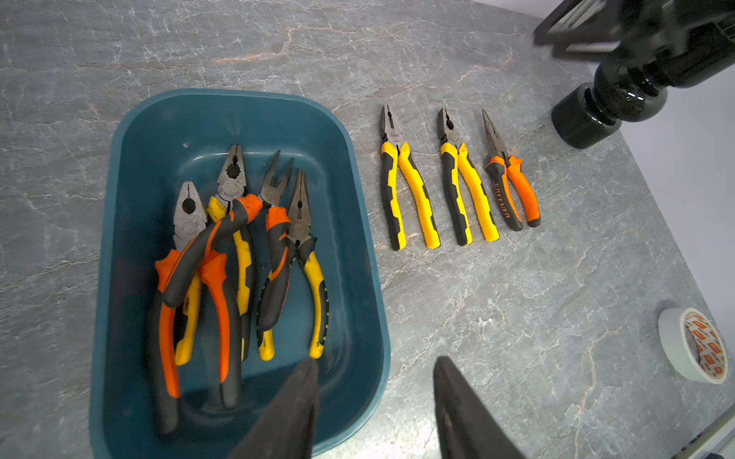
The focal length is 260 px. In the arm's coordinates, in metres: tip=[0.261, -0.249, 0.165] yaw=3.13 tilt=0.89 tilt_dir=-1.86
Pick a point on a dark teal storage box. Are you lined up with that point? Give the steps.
Dark teal storage box: at (174, 137)
Where the gripper would land if lowered straight down: (315, 350)
Offset right in the picture ≈ -0.134 m
Offset up in the picture ≈ 0.155 m
Picture right, in the arm's axes = (cos(yaw), sin(yaw)) = (cos(3.13), sin(3.13)) = (-1.000, 0.012)
Picture up, in the arm's axes = (-sin(yaw), cos(yaw)) = (-0.012, -1.000)
Move = offset right × picture right + offset up × picture up = -0.134 × (-1.000, 0.012) + 0.155 × (-0.012, -1.000) = (0.132, -0.157) m
Goal = tip + move = (0.261, -0.249) + (0.132, -0.157) = (0.393, -0.406) m
Length of the move = √(0.132² + (-0.157)²) = 0.205 m
Lined up (within 0.02 m)? 0.205 ≥ 0.02, so no
